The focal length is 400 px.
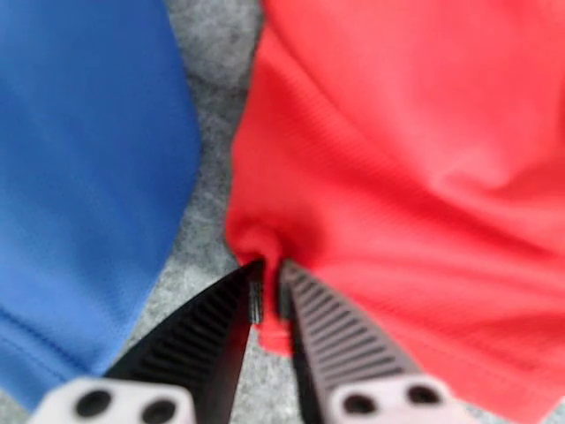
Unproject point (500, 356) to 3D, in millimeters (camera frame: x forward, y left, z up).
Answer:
(133, -74, -49)

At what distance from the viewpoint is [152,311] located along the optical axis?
0.497 feet

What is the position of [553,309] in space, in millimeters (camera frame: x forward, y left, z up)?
(129, -89, -33)

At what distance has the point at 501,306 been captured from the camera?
13.1cm

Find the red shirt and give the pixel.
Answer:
[397,150]

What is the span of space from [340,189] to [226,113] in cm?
4.9

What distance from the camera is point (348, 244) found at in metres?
0.127

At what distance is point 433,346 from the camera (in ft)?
0.443

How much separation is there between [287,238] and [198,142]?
0.144 feet

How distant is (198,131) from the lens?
135mm

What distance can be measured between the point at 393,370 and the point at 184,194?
8.5 centimetres

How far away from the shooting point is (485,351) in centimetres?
13.3

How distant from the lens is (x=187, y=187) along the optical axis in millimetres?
135

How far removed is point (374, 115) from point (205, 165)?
0.061 m

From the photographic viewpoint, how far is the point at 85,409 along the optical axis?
6.8 centimetres
